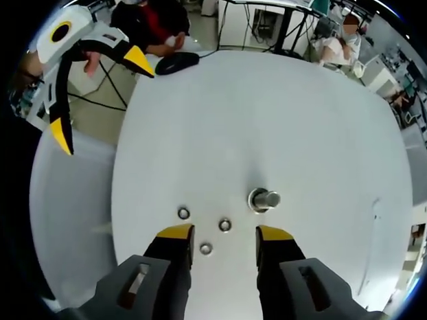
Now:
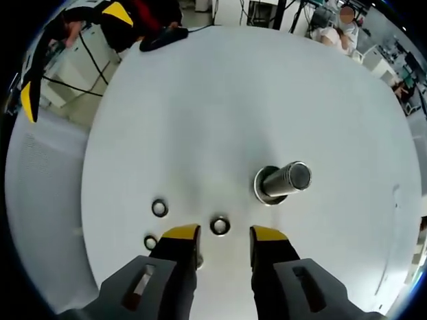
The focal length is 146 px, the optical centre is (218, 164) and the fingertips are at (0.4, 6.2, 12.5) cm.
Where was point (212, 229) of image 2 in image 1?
[220, 227]
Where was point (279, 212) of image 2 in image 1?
[264, 219]
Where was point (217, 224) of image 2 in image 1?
[223, 224]
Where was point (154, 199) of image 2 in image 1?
[179, 207]
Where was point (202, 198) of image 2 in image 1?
[212, 205]
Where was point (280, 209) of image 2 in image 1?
[265, 217]
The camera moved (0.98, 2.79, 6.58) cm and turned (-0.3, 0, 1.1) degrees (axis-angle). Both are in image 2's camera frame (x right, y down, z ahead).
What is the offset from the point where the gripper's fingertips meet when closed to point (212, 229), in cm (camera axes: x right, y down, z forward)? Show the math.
Same point in image 1: (220, 227)
Lens distortion: small
With the camera's turn undone = (220, 227) rotated by (0.3, 0, -1.1) degrees = (221, 226)
Parallax in x = 221 - 212 = 9 px, too small to triangulate
Depth ~ 13.2 cm
Right of the camera ~ -0.6 cm
Down from the camera ~ 6.4 cm
Offset = (right, down, depth) - fingertips = (-0.6, 6.4, 13.2) - (0.4, 6.2, 12.5) = (-1.0, 0.2, 0.7) cm
Is that point where the fingertips would close? maybe
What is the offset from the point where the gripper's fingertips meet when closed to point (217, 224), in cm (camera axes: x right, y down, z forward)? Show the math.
Same point in image 1: (223, 224)
Lens distortion: small
With the camera's turn undone = (223, 224) rotated by (0.3, 0, -1.1) degrees = (224, 223)
Parallax in x = 224 - 217 = 7 px, too small to triangulate
Depth ~ 13.3 cm
Right of the camera ~ -0.2 cm
Down from the camera ~ 5.9 cm
Offset = (right, down, depth) - fingertips = (-0.2, 5.9, 13.3) - (0.4, 6.2, 12.5) = (-0.6, -0.3, 0.8) cm
Is that point where the fingertips would close? maybe
